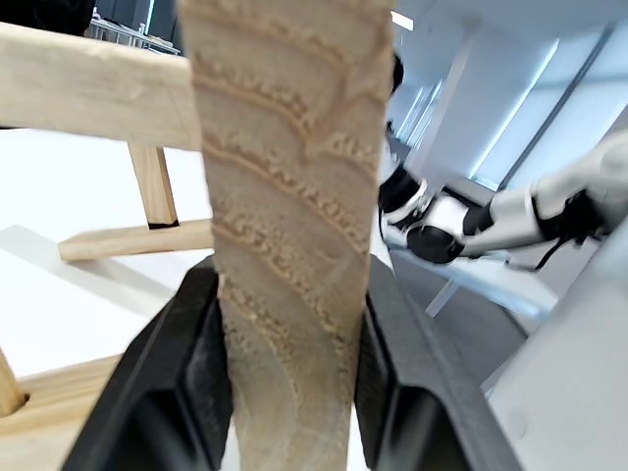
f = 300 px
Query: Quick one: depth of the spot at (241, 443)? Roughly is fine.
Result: approximately 7 centimetres
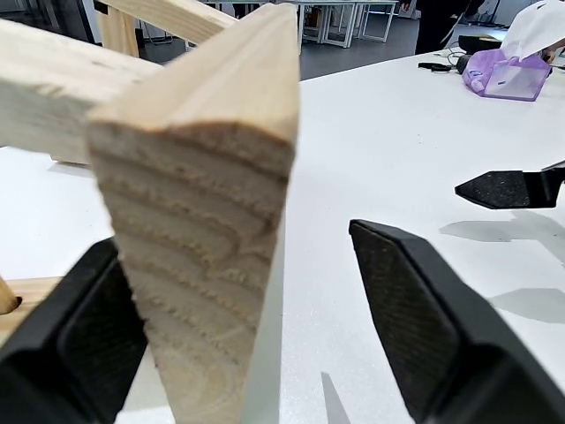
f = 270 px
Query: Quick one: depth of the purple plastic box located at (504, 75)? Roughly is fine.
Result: approximately 53 centimetres
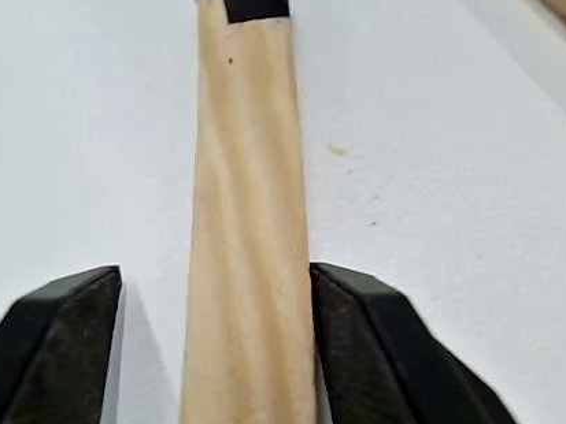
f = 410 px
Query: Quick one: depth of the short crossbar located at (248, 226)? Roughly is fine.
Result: approximately 10 centimetres
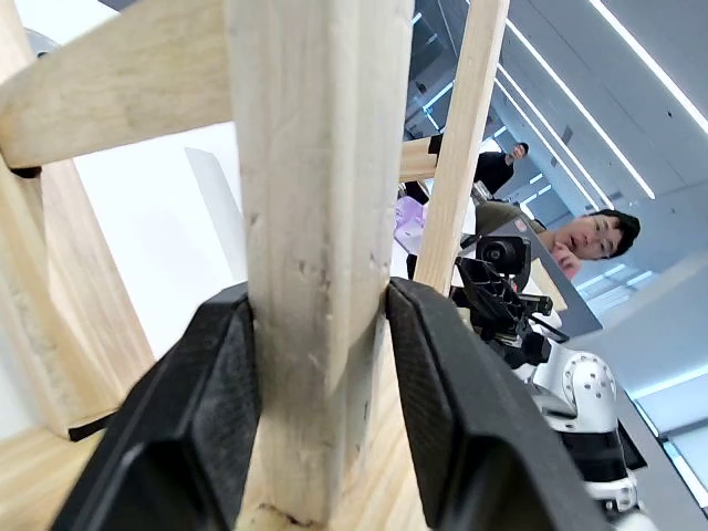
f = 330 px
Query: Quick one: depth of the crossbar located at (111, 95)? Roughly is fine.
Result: approximately 10 centimetres
